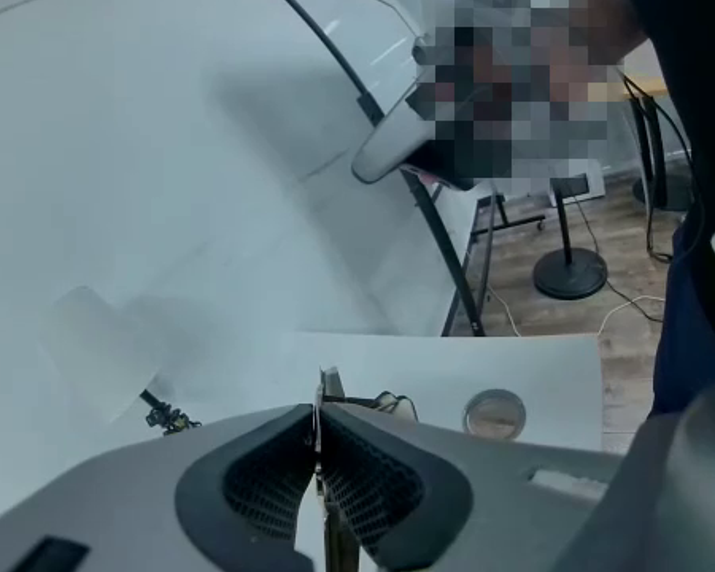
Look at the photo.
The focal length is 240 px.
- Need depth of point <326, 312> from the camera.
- 71.7 cm
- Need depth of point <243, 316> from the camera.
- 52.6 cm
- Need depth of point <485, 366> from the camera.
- 28.7 cm
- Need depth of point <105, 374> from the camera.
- 20.1 cm
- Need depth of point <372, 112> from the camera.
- 50.5 cm
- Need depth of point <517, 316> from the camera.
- 118.5 cm
